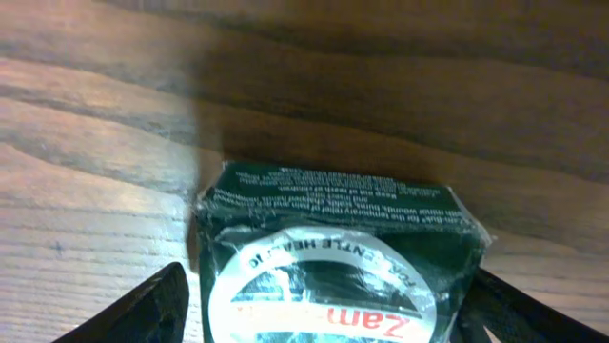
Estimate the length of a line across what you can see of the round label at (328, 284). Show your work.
Physical span ≈ 4.9 cm
Edge pixels: (214, 284), (426, 284)
Span in the image = 426 - 214 = 212 px
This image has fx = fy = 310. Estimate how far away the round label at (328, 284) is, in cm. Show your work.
Distance from the camera = focal length × physical span / span in the image = 310 × 4.9 / 212 = 7.2 cm
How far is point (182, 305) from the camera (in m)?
0.086
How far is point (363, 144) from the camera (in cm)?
8.5
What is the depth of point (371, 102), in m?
0.081
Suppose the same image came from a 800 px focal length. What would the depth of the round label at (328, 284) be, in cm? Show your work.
Distance from the camera = focal length × physical span / span in the image = 800 × 4.9 / 212 = 18.5 cm
